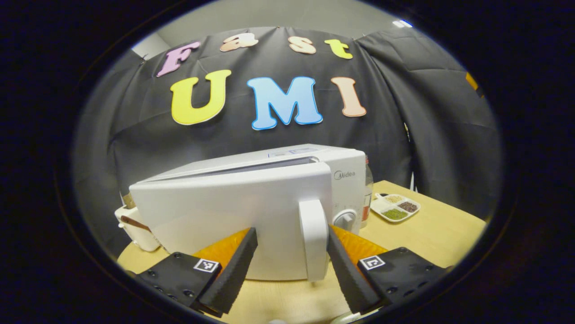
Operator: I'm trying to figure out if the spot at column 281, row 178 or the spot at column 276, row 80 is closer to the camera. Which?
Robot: The spot at column 281, row 178.
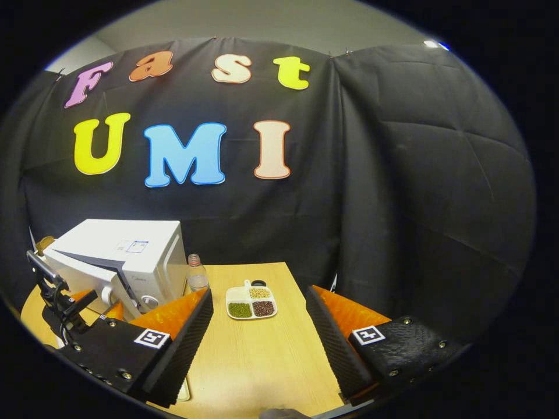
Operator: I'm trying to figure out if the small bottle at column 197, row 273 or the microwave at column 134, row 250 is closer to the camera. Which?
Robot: The microwave.
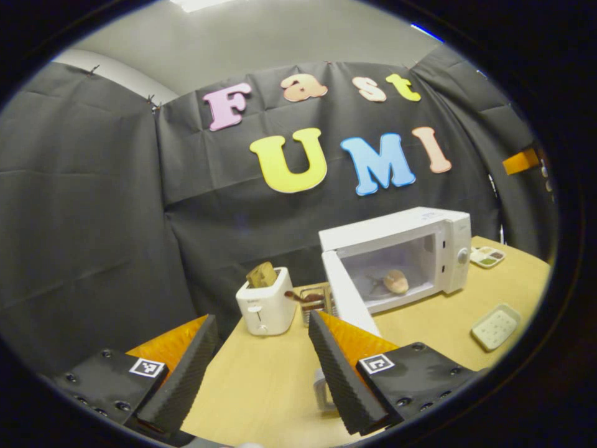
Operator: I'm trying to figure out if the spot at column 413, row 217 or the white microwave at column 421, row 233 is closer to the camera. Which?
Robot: The white microwave at column 421, row 233.
